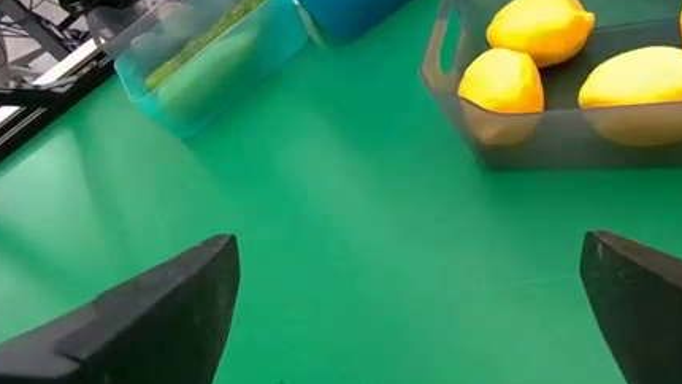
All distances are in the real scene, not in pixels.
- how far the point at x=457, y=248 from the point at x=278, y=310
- 5.1 in
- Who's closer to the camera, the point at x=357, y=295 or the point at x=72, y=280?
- The point at x=357, y=295
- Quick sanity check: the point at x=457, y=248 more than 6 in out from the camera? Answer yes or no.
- Yes
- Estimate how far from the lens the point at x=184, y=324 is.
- 3.3 in
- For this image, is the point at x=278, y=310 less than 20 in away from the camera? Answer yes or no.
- Yes
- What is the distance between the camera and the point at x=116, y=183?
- 21.9 in
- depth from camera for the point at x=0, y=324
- 19.7 in
